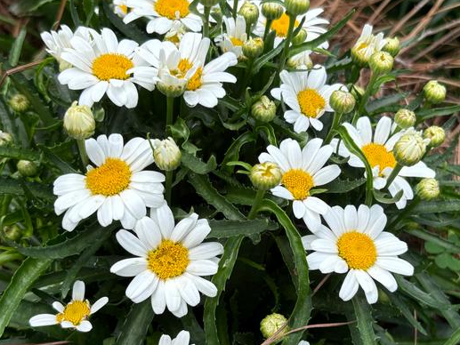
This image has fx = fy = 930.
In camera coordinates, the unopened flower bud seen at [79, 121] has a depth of 482 mm.
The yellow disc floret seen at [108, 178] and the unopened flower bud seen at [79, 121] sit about 34 mm from each other.
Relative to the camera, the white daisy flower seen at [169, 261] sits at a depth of 495 mm.
